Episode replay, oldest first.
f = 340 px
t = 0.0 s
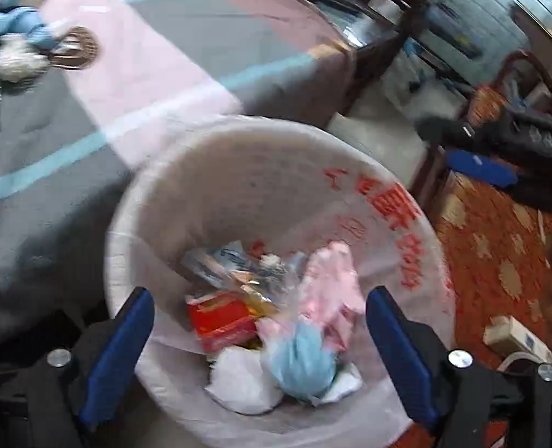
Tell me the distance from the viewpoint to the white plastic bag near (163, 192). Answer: Along the camera's viewing axis, the white plastic bag near (163, 192) is 23.3 cm out.
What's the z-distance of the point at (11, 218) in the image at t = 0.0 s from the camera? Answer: The depth of the point at (11, 218) in the image at t = 0.0 s is 17.4 cm.
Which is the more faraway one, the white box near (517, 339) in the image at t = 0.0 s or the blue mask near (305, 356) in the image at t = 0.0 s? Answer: As for the white box near (517, 339) in the image at t = 0.0 s and the blue mask near (305, 356) in the image at t = 0.0 s, the farther away is the white box.
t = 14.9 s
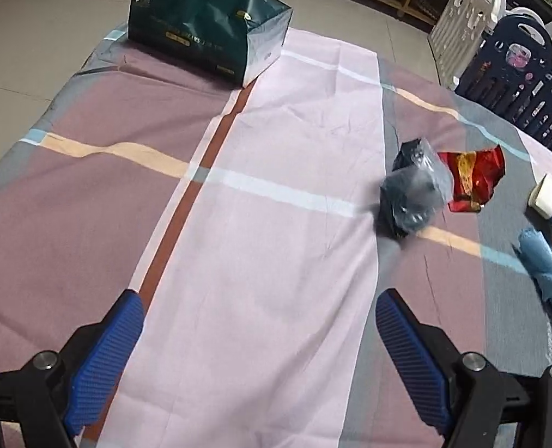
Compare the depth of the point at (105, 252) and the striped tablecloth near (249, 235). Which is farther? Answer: Comparing the point at (105, 252) with the striped tablecloth near (249, 235), the object at greater depth is the striped tablecloth near (249, 235).
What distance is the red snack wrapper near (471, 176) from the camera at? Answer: From the viewpoint of this photo, the red snack wrapper near (471, 176) is 29.8 cm away.
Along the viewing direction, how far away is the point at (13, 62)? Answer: The estimated depth of the point at (13, 62) from the camera is 93.2 cm.
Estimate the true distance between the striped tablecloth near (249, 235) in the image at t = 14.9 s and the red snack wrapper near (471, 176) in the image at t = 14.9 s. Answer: Between the striped tablecloth near (249, 235) in the image at t = 14.9 s and the red snack wrapper near (471, 176) in the image at t = 14.9 s, the distance is 23.5 cm.
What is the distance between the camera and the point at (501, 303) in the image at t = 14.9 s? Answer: Seen from the camera, the point at (501, 303) in the image at t = 14.9 s lies at a depth of 25.5 cm.
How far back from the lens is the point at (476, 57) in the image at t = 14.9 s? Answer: Along the camera's viewing axis, the point at (476, 57) in the image at t = 14.9 s is 113.8 cm out.
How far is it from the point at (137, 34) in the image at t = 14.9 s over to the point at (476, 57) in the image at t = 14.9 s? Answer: Measured point to point, the point at (137, 34) in the image at t = 14.9 s and the point at (476, 57) in the image at t = 14.9 s are 142.5 cm apart.
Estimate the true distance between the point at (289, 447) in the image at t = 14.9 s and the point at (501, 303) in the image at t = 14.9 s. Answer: The distance of the point at (289, 447) in the image at t = 14.9 s from the point at (501, 303) in the image at t = 14.9 s is about 22.7 cm.
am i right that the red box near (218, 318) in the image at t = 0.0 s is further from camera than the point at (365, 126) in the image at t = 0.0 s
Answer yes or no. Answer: no
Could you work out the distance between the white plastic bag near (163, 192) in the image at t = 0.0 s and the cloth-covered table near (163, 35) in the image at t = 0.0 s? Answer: The 3D distance between the white plastic bag near (163, 192) in the image at t = 0.0 s and the cloth-covered table near (163, 35) in the image at t = 0.0 s comes to 21.6 cm.
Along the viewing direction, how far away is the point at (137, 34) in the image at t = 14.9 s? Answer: From where the picture was taken, the point at (137, 34) in the image at t = 14.9 s is about 30.2 cm away.
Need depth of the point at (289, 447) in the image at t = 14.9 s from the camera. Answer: From where the picture was taken, the point at (289, 447) in the image at t = 14.9 s is about 16.4 cm away.
